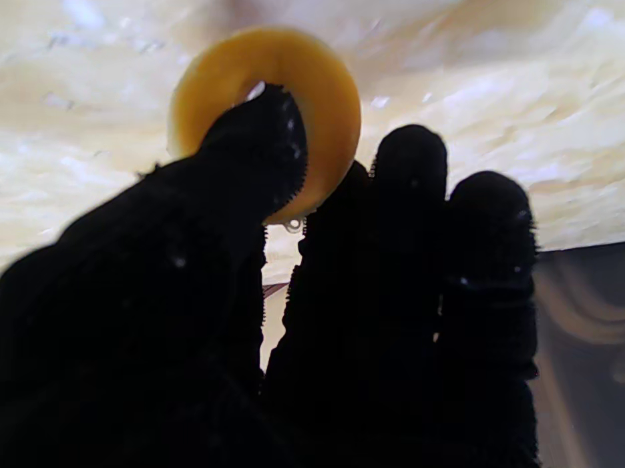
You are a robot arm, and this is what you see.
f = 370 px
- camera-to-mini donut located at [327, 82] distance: 4.0 inches
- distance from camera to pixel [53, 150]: 5.9 inches
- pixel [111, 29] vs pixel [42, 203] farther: pixel [42, 203]
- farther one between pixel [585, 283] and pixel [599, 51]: pixel [585, 283]
